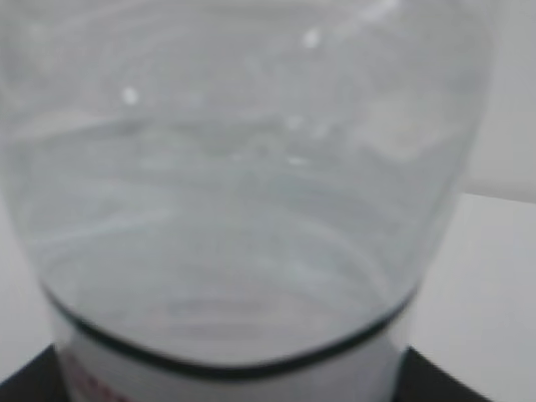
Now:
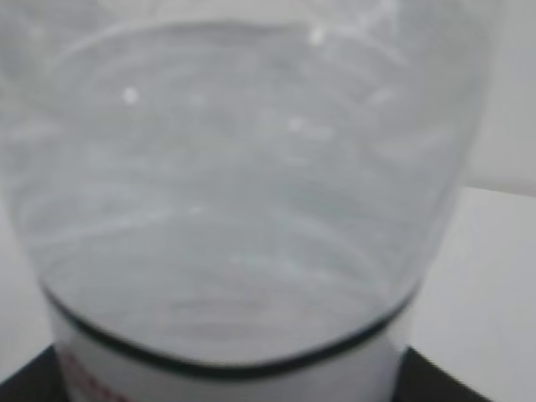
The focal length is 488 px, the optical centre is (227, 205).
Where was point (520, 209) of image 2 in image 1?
out of view
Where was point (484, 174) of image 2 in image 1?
[513, 182]
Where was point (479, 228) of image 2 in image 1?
[512, 242]
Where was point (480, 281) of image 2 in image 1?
[518, 302]
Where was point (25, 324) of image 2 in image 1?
out of view
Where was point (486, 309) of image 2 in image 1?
[528, 335]
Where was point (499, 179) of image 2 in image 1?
[529, 187]
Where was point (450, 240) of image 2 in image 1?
[480, 256]
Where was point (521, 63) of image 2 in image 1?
out of view
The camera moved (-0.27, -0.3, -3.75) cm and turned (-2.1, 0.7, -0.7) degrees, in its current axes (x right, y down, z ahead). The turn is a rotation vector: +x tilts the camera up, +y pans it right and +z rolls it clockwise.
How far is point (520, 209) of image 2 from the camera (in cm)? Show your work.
Same point in image 1: out of view, so can't triangulate
Depth by eye ≈ 40.4 cm
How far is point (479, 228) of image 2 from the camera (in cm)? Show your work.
Same point in image 1: (512, 242)
Lens distortion: small
With the camera's turn undone = (512, 242) rotated by (2.1, -0.7, 0.7) degrees = (503, 227)
Disparity in x = 503 - 479 = 24 px
Pixels from centre = 503 - 227 = 276 px
Depth = (focal length * move right - pixels from centre * move ahead) / disparity = (488 * (-0.27) - 276 * (-3.75)) / 24 = (-131.76 - (-1035)) / 24 = 903.24 / 24 = 37.6 cm
